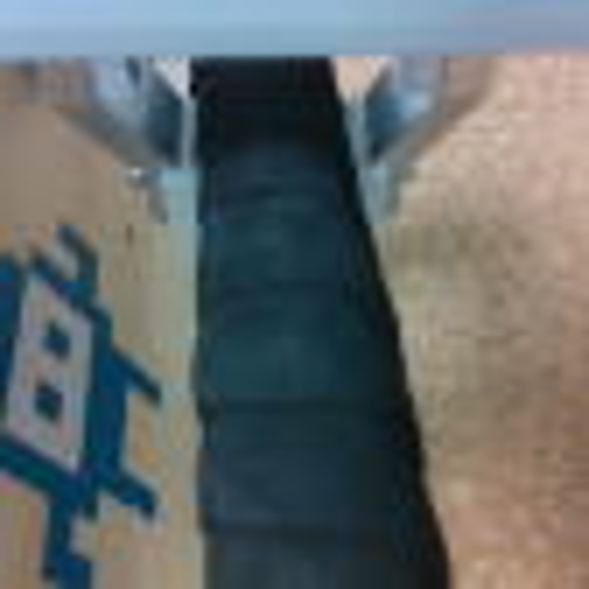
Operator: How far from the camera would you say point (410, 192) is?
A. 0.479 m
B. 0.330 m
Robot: B
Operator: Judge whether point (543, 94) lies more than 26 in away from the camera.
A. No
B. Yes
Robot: A
